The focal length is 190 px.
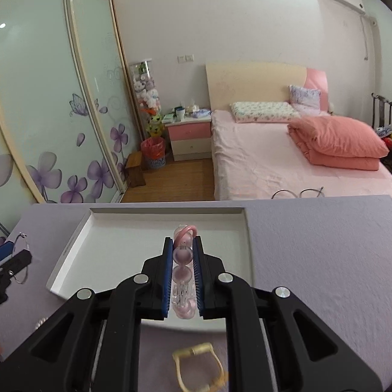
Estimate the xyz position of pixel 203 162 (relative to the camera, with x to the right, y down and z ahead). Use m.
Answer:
(0.081, -0.357, 1.979)

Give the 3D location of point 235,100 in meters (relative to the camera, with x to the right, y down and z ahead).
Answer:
(0.459, -1.057, 1.849)

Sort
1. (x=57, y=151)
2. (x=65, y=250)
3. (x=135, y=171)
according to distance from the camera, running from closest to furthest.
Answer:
(x=65, y=250), (x=57, y=151), (x=135, y=171)

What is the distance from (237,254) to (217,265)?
21.3 cm

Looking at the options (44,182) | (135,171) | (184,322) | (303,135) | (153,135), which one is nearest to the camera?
(184,322)

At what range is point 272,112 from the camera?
153.4 cm

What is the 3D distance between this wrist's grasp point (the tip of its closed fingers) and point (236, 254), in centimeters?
18.0

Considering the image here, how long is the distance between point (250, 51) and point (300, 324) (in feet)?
7.452

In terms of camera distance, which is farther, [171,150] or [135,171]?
[171,150]

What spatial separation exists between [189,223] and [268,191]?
2.081ft

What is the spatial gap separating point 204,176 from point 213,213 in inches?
57.02

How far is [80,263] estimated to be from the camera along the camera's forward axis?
0.952ft

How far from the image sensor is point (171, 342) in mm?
187

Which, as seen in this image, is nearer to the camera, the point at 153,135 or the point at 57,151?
the point at 57,151

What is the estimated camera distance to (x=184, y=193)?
1.627 meters

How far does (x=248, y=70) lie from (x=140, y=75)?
1.156 m

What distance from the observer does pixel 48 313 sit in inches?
7.84

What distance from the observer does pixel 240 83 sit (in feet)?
5.651

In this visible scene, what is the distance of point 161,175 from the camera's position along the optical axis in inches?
74.19

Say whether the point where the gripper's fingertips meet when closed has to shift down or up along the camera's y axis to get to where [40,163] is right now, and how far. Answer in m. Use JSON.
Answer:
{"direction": "up", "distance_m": 0.221}

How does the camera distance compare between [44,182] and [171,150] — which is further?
[171,150]

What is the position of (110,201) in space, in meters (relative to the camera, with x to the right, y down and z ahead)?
(-0.759, 0.050, 1.529)

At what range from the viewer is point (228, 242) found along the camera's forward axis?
0.303m

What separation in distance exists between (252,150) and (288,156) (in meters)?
0.255

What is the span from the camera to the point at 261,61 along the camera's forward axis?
62.15 inches

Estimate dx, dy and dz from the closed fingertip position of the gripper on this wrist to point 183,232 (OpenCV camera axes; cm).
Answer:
(-0.1, -0.9, 0.8)

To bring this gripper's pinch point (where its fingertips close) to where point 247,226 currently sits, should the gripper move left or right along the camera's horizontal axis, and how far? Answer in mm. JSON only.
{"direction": "right", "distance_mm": 92}
